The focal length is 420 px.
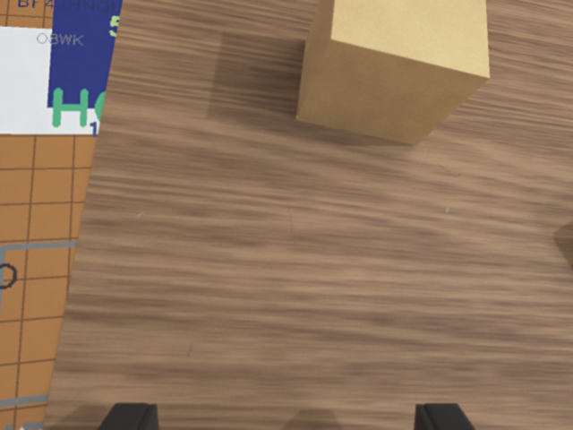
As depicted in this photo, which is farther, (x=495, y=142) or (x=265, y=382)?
(x=495, y=142)

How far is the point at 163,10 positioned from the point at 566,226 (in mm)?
174

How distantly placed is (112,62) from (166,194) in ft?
0.171

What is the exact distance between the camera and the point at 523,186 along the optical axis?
16.6 centimetres

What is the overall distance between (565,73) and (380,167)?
10.7cm

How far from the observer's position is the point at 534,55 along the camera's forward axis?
189 mm

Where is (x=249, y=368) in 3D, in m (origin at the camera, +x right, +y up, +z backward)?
(-0.011, -0.046, -0.125)

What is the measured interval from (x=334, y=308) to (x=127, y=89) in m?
0.101

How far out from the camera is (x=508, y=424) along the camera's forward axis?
0.136 m

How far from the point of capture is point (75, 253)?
0.411 ft

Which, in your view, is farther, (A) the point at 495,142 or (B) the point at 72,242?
(A) the point at 495,142

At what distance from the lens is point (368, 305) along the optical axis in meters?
0.138

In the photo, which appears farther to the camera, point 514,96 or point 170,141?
point 514,96

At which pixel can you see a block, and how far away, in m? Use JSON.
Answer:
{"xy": [392, 64], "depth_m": 0.121}

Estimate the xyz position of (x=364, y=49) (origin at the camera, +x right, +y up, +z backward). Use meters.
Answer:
(0.022, 0.045, -0.116)

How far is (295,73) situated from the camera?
160mm

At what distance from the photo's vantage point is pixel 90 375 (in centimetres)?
11.6

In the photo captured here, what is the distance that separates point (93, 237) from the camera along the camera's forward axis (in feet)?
0.419
